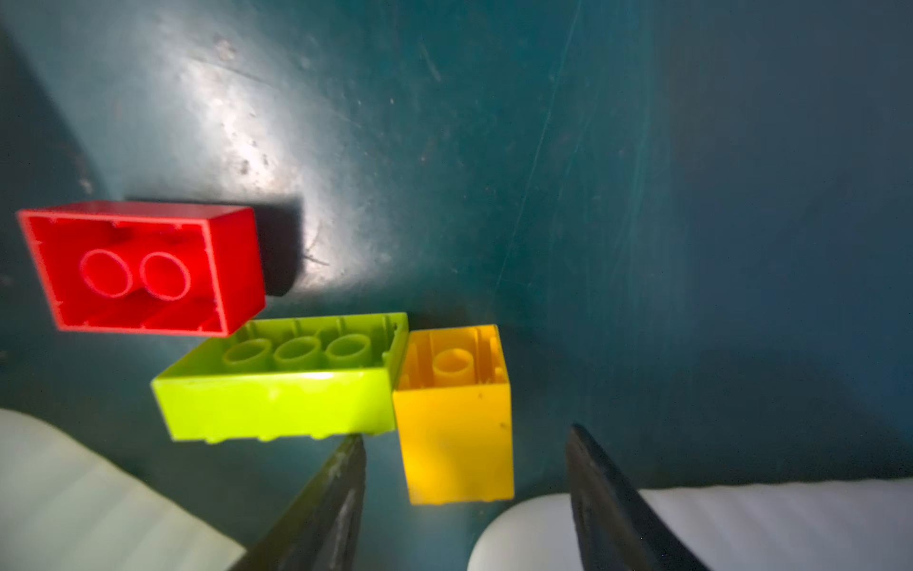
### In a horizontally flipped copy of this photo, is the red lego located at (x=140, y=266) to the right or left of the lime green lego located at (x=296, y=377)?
right

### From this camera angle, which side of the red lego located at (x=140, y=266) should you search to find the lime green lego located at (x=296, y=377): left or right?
right

